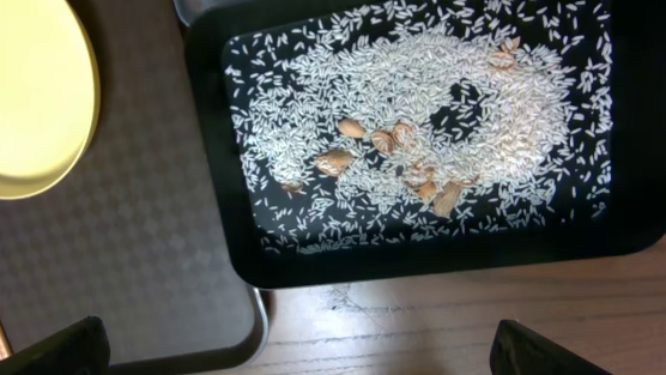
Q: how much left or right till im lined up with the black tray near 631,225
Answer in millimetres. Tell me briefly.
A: Roughly 219 millimetres right.
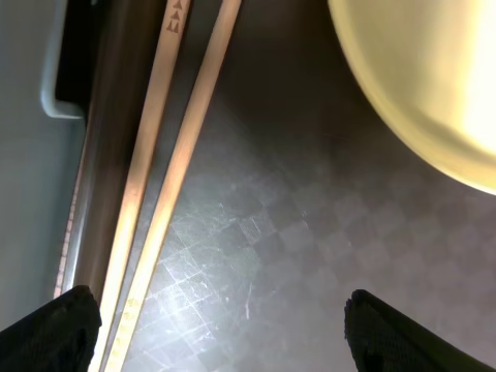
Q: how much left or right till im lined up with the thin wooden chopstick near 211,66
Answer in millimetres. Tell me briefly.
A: Roughly 3 millimetres left.
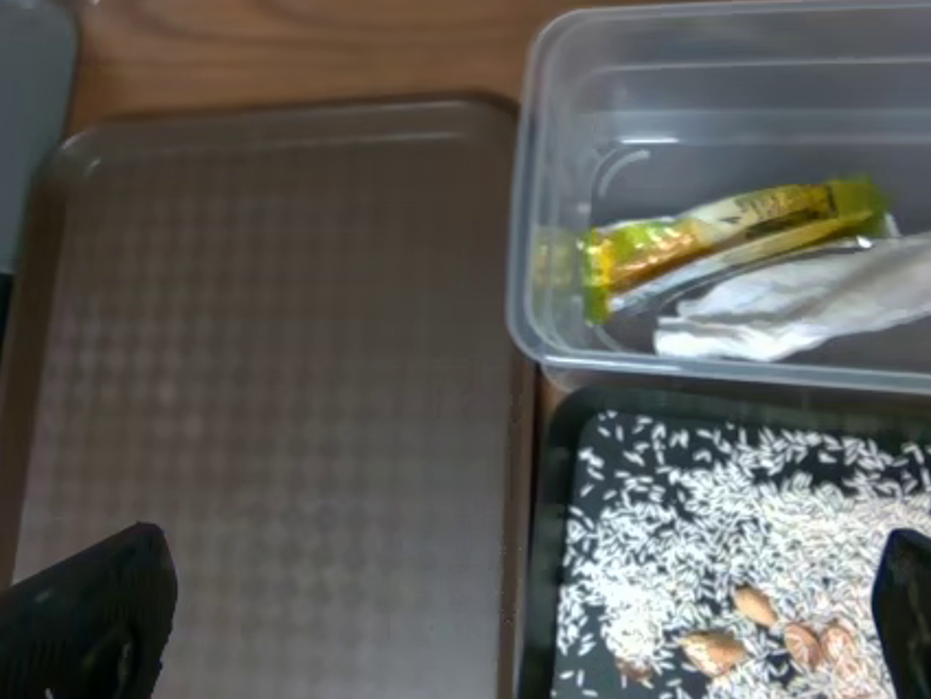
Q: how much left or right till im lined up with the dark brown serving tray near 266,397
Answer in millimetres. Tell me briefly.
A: Roughly 131 millimetres left.
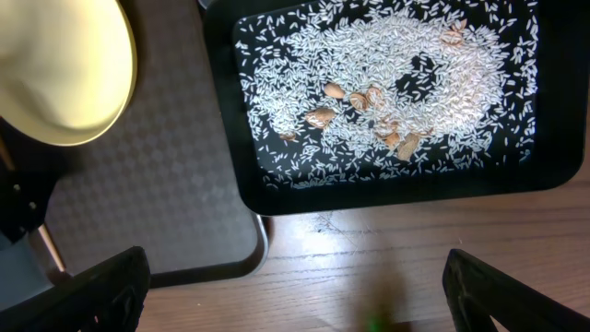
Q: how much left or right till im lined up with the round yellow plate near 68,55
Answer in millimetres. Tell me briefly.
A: Roughly 228 millimetres left.
